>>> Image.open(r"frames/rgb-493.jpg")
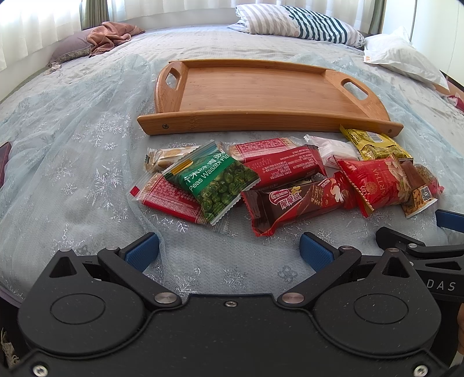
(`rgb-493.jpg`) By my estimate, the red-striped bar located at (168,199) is 16.1 centimeters from the camera.
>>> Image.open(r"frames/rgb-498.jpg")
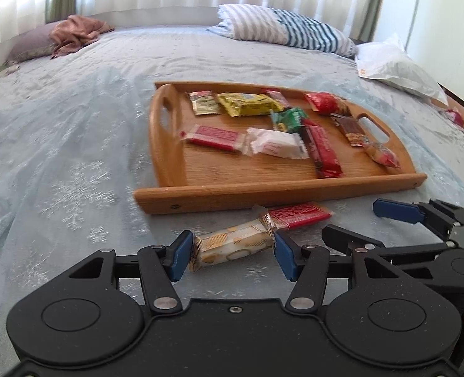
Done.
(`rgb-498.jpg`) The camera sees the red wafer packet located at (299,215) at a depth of 18.7 centimeters.
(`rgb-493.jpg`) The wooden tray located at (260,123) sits 24.0 centimeters from the camera.
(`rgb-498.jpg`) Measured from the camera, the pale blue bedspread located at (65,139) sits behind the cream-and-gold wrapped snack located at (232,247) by 7.7 centimeters.
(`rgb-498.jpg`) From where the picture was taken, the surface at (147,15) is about 117.3 centimeters away.
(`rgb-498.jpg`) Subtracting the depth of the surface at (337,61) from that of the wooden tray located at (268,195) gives -80.5 centimeters.
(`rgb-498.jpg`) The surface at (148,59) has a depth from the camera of 53.6 centimeters.
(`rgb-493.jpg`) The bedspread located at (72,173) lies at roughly 18.4 centimeters from the camera.
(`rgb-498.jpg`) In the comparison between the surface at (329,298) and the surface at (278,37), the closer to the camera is the surface at (329,298).
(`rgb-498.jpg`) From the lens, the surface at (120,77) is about 35.5 centimeters away.
